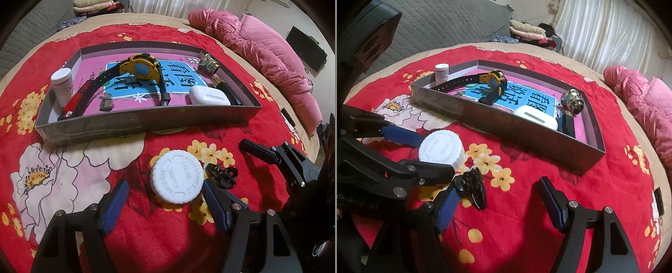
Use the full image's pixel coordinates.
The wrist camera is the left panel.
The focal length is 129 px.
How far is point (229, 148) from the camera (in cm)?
15.2
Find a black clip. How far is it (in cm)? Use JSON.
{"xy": [223, 176], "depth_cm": 13.1}
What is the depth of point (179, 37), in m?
0.362
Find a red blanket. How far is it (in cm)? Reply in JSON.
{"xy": [62, 168], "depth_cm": 9.7}
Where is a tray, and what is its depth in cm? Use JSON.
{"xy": [146, 124], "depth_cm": 12.3}
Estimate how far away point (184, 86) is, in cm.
18.3
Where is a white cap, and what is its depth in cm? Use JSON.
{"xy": [177, 176], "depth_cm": 10.9}
